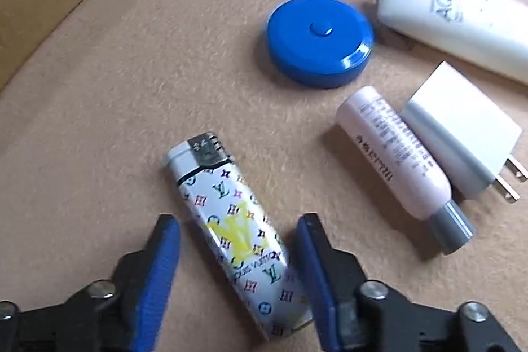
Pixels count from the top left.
Set the gripper width for the lighter @ [227, 211]: how wide is it?
0.9 inches
depth from camera for the white bottle @ [487, 28]
5.1 inches
How far off is the lighter @ [227, 211] from whoever took this picture?
4.6 inches
How distant is the lighter @ [227, 211] from the white bottle @ [487, 28]?
5.8 inches
